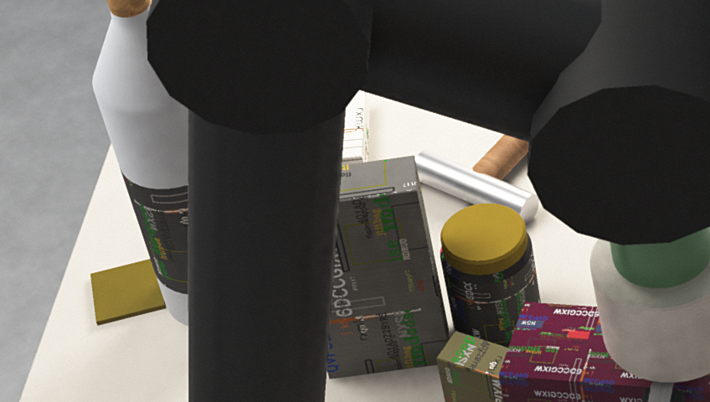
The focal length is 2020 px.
- Tell me the distance from the camera to the tile at (126, 291). (Unit: m) Leave out the unit.
= 1.64
- Estimate the camera's range to the surface at (520, 144). (Unit: m) Leave out the unit.
= 1.67
- Would you say the box at (384, 274) lies more than 1 m from where the camera is?
= Yes
- Distance of the jar at (487, 270) from camera < 3 m?
= Yes
- I'd like the distance from the camera to the surface at (224, 142). (Unit: m) Leave out the unit.
= 1.04
- Determine the additional camera distance of the surface at (61, 84) over the surface at (514, 275). (Unit: m) Leave out the unit.
= 1.52
